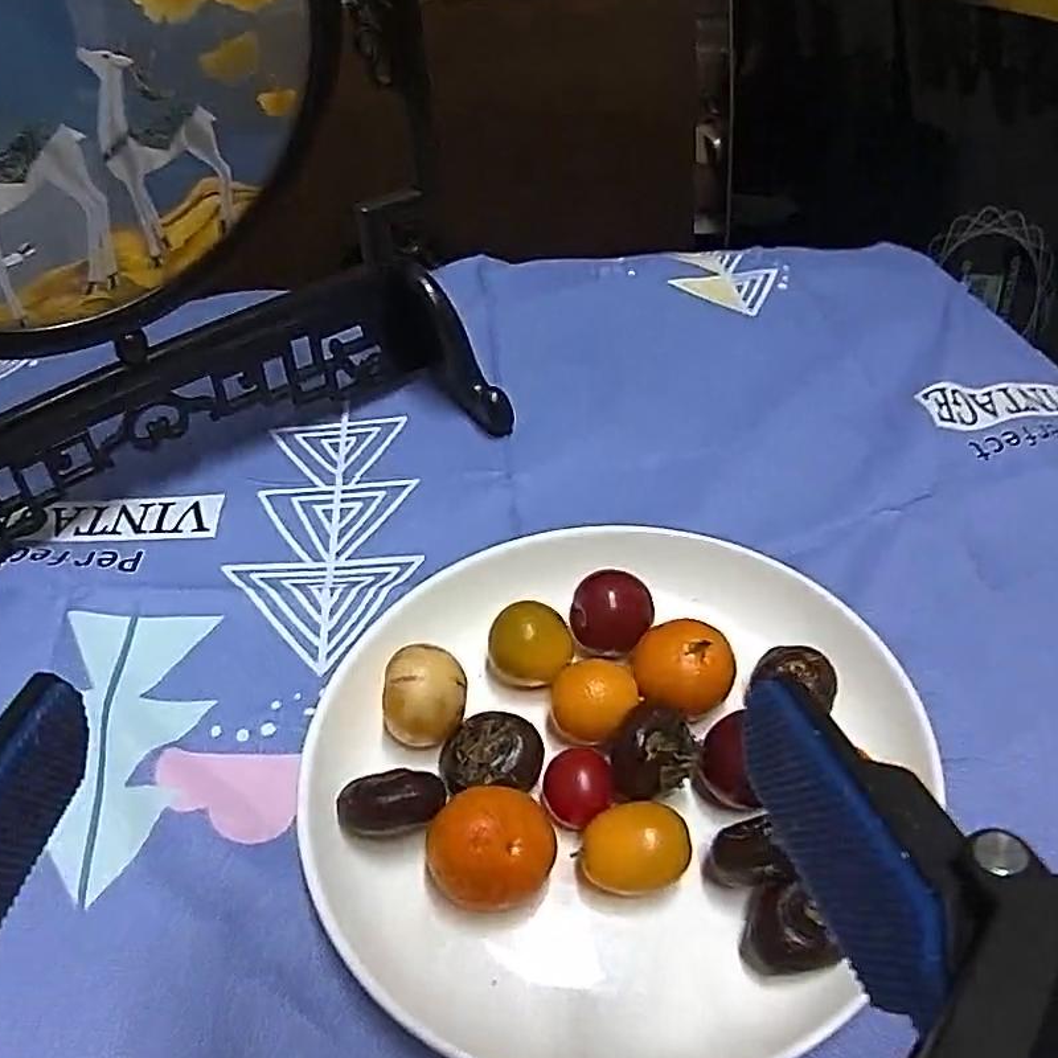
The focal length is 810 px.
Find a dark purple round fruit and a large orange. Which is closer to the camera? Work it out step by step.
Dark purple round fruit: pixel (611, 605), depth ≈ 33.6 cm
Large orange: pixel (487, 844), depth ≈ 25.2 cm
Comparison: 25.2 < 33.6
Answer: large orange
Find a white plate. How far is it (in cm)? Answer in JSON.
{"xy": [590, 999], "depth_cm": 23.7}
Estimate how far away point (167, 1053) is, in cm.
23.5
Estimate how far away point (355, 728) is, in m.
0.317
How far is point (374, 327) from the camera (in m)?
0.502
